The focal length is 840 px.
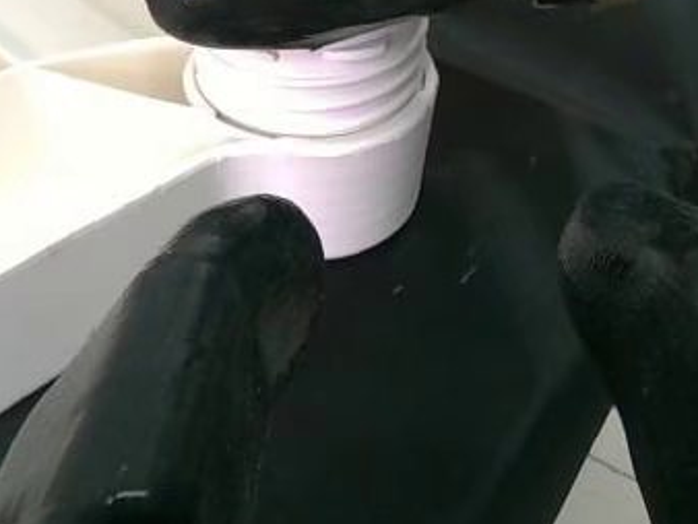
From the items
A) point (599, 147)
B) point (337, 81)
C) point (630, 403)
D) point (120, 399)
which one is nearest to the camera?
point (120, 399)

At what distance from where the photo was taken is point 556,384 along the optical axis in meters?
0.180

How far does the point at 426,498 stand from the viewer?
0.163m

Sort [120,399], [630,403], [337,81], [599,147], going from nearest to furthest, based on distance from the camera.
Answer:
[120,399], [630,403], [337,81], [599,147]

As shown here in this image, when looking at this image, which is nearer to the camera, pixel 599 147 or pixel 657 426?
pixel 657 426

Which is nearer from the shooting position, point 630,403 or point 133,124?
point 630,403

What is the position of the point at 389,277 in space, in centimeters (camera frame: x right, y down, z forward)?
(1.0, 0.3, 19.6)

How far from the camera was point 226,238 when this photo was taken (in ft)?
0.281

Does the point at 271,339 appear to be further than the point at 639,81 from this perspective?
No

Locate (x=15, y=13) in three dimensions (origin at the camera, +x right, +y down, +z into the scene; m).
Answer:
(-0.091, -0.068, 0.226)

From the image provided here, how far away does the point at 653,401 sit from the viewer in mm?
80

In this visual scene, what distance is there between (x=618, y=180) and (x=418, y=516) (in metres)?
0.110

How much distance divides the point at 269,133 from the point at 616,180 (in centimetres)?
10.3

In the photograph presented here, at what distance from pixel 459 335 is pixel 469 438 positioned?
2.4 cm

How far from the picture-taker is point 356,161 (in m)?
0.174

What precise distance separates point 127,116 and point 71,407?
0.372ft

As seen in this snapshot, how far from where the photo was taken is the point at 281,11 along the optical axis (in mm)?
126

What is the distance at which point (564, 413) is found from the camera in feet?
0.586

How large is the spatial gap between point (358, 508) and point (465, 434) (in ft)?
0.088

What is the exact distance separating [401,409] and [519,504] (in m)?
0.029

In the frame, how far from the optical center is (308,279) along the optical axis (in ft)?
0.333

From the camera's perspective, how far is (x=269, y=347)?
8.7 centimetres

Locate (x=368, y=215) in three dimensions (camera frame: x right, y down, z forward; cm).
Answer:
(0.5, -1.1, 19.0)
